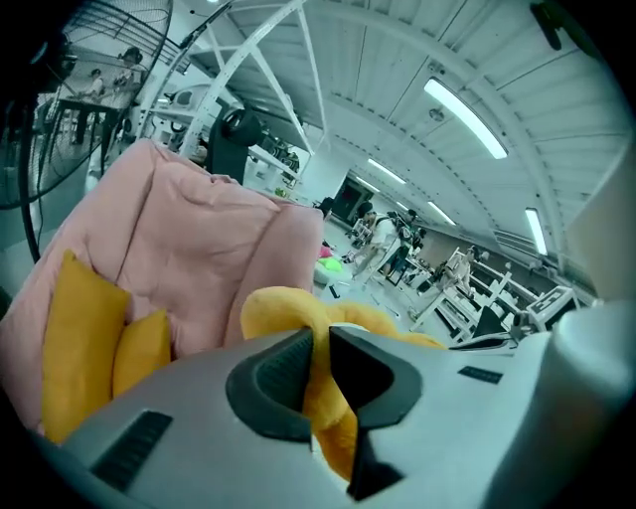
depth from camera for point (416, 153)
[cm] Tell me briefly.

242.2 centimeters from the camera.

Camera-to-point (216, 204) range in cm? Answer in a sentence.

Its depth is about 31.7 centimeters.

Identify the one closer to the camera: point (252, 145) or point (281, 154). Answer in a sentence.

Point (252, 145) is closest.

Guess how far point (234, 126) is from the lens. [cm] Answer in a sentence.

It's about 41.2 centimeters away.

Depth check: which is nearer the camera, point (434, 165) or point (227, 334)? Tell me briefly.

Going with point (227, 334).

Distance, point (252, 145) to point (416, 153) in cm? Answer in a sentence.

I'd say 327.5 centimeters.

